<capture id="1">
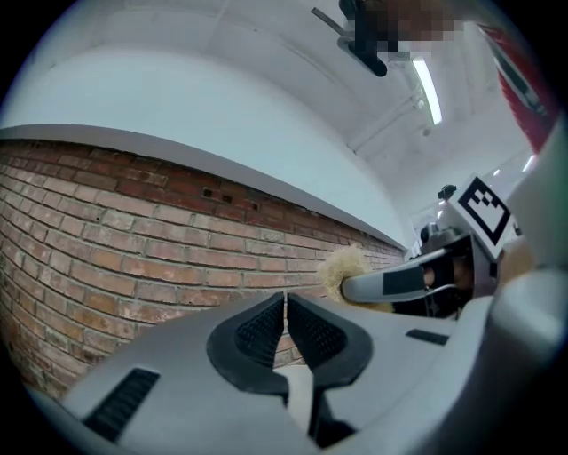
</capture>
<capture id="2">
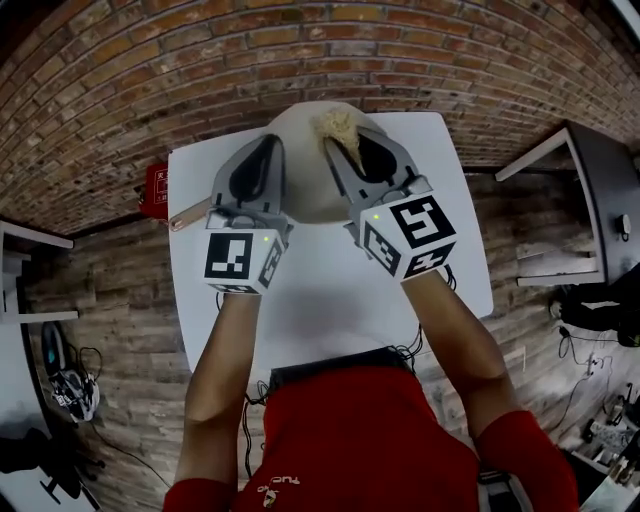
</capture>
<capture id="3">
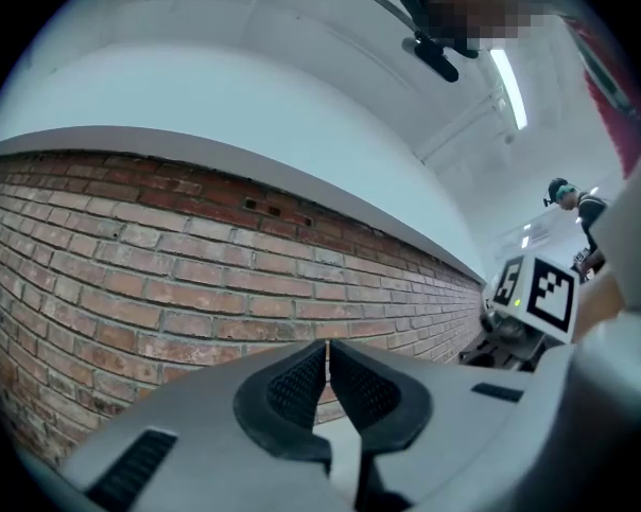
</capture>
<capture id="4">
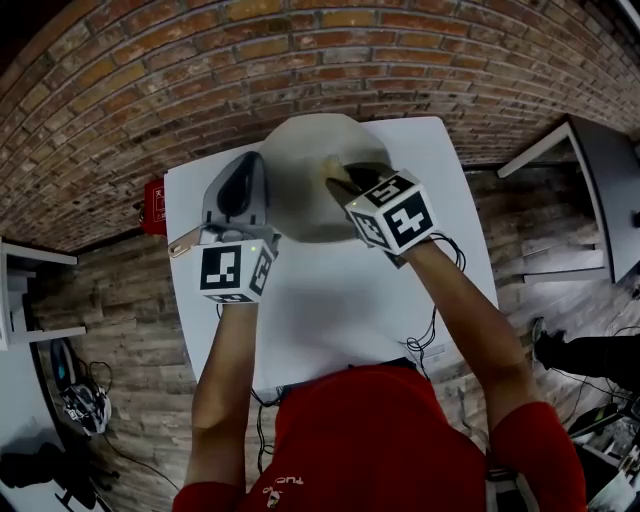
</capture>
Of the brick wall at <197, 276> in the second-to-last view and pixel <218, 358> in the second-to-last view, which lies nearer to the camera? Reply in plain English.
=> That's pixel <218, 358> in the second-to-last view.
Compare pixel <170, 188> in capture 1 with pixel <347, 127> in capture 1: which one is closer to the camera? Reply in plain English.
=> Pixel <170, 188> in capture 1, by the look of it.
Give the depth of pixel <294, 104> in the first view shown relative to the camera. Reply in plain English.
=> 114.1 cm.
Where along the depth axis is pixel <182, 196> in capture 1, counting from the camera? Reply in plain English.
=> It's 39.2 cm away.
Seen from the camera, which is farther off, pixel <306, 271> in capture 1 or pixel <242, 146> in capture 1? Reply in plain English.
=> The more distant is pixel <306, 271> in capture 1.
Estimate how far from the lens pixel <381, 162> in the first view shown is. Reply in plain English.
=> Around 232.9 cm.
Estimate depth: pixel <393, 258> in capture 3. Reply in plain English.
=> Roughly 74.6 cm.
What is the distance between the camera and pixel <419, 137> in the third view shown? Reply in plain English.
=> About 168.7 cm.
